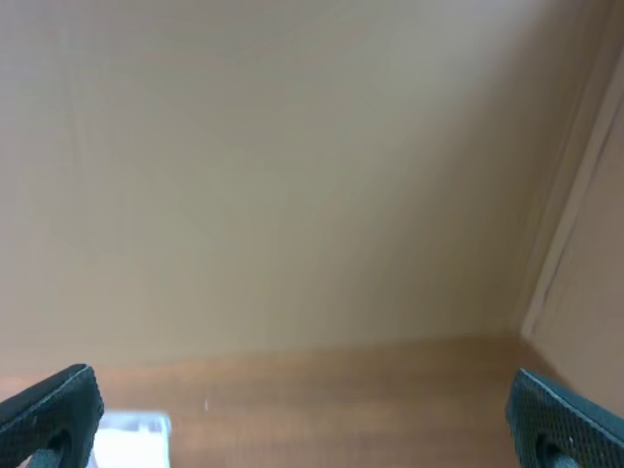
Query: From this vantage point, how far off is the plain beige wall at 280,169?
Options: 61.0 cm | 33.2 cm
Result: 61.0 cm
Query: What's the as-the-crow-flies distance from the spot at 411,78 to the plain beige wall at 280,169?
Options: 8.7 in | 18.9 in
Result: 8.7 in
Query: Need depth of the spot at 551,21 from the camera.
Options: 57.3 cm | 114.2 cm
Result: 57.3 cm
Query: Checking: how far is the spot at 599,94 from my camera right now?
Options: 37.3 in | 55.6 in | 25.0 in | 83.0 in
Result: 25.0 in
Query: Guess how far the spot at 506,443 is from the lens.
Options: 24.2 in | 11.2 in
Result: 24.2 in
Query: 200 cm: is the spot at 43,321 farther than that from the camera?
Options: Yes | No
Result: No
